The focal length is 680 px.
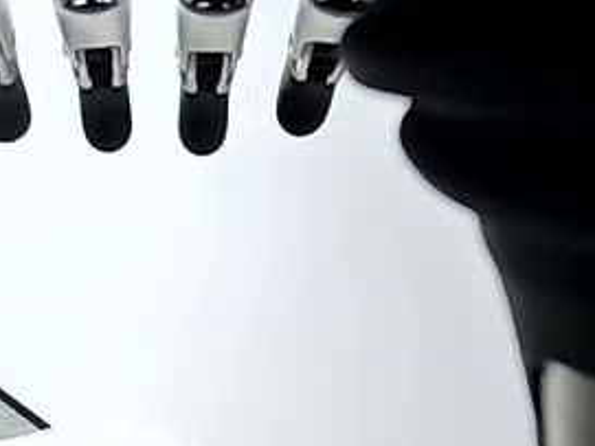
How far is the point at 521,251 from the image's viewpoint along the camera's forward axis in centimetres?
8.1

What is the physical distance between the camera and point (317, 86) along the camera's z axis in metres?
0.185

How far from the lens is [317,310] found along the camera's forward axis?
1427 millimetres

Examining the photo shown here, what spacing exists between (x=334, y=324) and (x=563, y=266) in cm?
133.5

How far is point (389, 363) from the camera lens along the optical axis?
1295mm

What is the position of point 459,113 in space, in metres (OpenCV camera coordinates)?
(0.016, -0.011, 0.072)

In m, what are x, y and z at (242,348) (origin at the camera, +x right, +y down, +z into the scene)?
(-0.119, 0.268, 1.466)

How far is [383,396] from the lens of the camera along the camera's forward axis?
1267 millimetres

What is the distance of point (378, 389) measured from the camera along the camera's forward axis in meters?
1.279

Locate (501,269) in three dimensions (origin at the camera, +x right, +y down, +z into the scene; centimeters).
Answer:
(2.5, 0.6, 9.0)

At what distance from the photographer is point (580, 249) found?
0.243ft

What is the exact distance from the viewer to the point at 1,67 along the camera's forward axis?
0.157 metres

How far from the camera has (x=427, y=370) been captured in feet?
4.123

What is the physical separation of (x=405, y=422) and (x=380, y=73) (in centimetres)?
120.1

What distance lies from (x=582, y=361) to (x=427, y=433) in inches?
45.63
